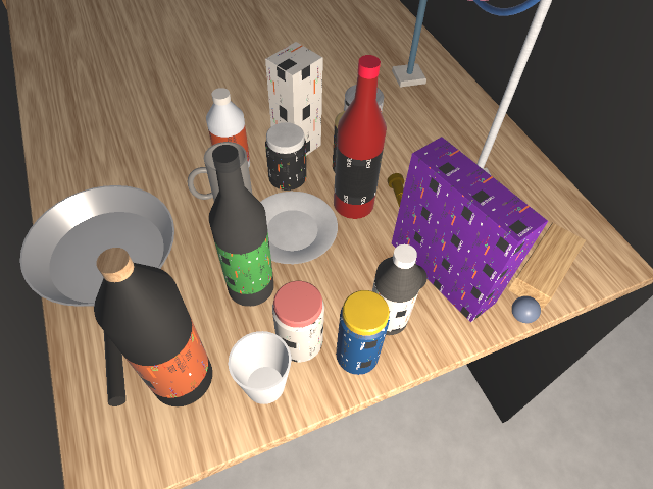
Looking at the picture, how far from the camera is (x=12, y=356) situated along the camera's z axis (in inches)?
28.49

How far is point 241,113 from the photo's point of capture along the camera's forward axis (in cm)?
87.5

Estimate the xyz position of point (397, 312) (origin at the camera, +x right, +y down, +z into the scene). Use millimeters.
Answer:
(101, 97, 706)

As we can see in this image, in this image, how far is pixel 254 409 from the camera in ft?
2.29

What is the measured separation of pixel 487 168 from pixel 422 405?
926 millimetres

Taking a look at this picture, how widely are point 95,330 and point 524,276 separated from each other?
679 millimetres

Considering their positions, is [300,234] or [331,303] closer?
[331,303]

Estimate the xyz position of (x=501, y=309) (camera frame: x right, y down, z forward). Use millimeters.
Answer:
(284, 105, 802)

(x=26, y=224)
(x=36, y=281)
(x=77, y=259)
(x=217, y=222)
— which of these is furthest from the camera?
(x=26, y=224)

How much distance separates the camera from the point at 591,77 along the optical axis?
862 mm

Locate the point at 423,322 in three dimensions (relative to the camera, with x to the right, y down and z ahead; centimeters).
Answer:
(15.5, 12.4, 78.5)

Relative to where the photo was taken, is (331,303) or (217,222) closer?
(217,222)

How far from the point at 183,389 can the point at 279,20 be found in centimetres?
98.1

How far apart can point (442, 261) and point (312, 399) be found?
286 mm

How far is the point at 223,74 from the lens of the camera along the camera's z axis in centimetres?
113.1

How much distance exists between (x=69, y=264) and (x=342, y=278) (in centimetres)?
45.5

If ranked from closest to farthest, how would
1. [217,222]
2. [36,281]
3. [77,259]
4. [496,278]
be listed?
[217,222], [496,278], [36,281], [77,259]

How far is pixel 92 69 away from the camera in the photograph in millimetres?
1129

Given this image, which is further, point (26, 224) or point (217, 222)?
point (26, 224)

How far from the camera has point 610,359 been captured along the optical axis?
5.612 feet

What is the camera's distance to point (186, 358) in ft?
1.98

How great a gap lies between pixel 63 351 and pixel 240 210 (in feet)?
1.22

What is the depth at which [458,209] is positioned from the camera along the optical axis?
66.9cm
